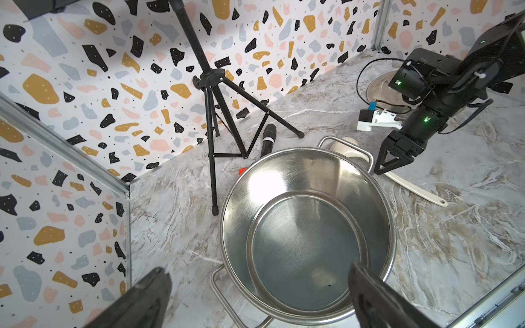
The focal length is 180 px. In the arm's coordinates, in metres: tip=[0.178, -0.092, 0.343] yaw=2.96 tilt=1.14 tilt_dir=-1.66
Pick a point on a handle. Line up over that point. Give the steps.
Handle: at (234, 316)
Going straight down, the gripper lands at: (295, 309)
Offset right in the picture ~ -0.069 m
Offset up in the picture ~ -0.012 m
Picture right, in the arm's axes = (cos(yaw), sin(yaw)) = (cos(2.96), sin(2.96)) = (-0.984, 0.181)
Picture up, in the arm's axes = (-sin(yaw), cos(yaw)) = (-0.181, -0.984)
Move = offset right * picture right + offset up * picture up = -0.069 * (-0.984, 0.181) + (-0.012) * (-0.181, -0.984) = (0.070, -0.001) m
Target = tip + move = (0.178, -0.092) + (0.070, -0.001) = (0.248, -0.093) m
Length of the move = sqrt(0.070**2 + (-0.001)**2) = 0.070 m
Lined up before moving (within 0.02 m)? 0.070 >= 0.02, so no
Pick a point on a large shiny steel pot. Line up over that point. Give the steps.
Large shiny steel pot: at (307, 219)
Going straight down, the gripper lands at: (295, 309)
Offset right in the picture ~ 0.048 m
Offset up in the picture ~ 0.169 m
Picture right, in the arm's axes = (cos(yaw), sin(yaw)) = (cos(2.96), sin(2.96)) = (-0.984, 0.181)
Picture up, in the arm's axes = (-sin(yaw), cos(yaw)) = (-0.181, -0.984)
Move = offset right * picture right + offset up * picture up = 0.048 * (-0.984, 0.181) + 0.169 * (-0.181, -0.984) = (-0.078, -0.158) m
Target = tip + move = (0.178, -0.092) + (-0.078, -0.158) = (0.100, -0.250) m
Length of the move = sqrt((-0.078)**2 + (-0.158)**2) = 0.176 m
Lined up before moving (within 0.02 m)? 0.176 >= 0.02, so no
